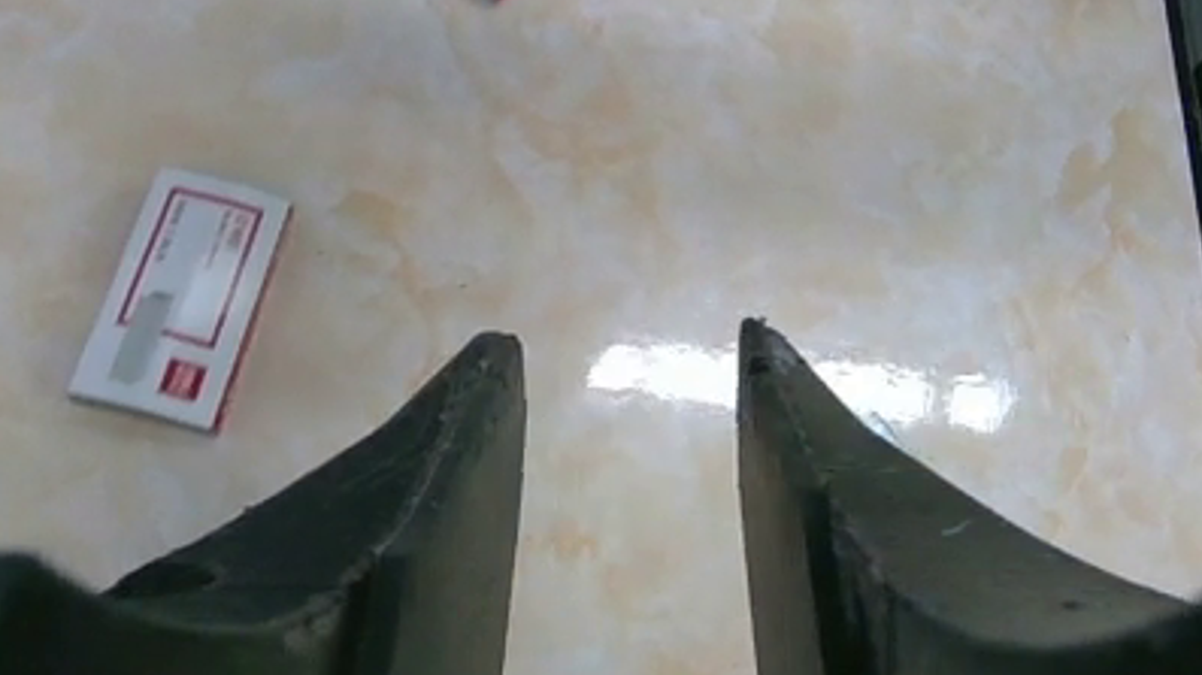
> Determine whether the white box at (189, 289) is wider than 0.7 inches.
yes
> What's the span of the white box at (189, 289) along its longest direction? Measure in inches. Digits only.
2.7
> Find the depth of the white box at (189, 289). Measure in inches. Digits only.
12.7
